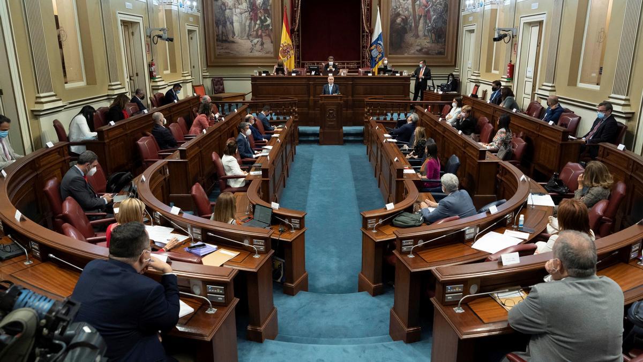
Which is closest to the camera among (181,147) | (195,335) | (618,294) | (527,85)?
(618,294)

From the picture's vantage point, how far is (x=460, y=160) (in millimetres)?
6797

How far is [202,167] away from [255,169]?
1.08 metres

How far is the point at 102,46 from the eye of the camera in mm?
9633

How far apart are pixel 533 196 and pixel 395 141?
10.3ft

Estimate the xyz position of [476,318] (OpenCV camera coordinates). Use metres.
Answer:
(0.87, 0.77, 2.55)

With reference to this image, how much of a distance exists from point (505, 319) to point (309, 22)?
605 inches

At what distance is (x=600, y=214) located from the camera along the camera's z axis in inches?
168

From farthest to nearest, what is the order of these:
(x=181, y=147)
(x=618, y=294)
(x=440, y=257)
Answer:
1. (x=181, y=147)
2. (x=440, y=257)
3. (x=618, y=294)

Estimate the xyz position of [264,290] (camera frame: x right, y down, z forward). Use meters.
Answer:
(-0.44, 0.83, 3.48)

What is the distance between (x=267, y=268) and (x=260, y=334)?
0.49 m

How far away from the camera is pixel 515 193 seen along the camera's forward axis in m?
4.81

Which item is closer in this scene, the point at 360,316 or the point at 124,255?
the point at 124,255

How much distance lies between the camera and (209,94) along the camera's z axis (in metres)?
16.3

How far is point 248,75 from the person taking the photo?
53.3 ft

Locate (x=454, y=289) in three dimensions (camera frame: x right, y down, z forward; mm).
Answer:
(776, 633, 2664)

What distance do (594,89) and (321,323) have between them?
285 inches

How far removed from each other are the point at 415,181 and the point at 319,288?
193 centimetres

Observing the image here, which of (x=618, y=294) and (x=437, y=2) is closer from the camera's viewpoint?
(x=618, y=294)

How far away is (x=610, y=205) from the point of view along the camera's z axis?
14.8 feet

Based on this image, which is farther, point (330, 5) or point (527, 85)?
point (330, 5)

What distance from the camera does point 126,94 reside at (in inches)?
414

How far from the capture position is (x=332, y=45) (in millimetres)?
16641
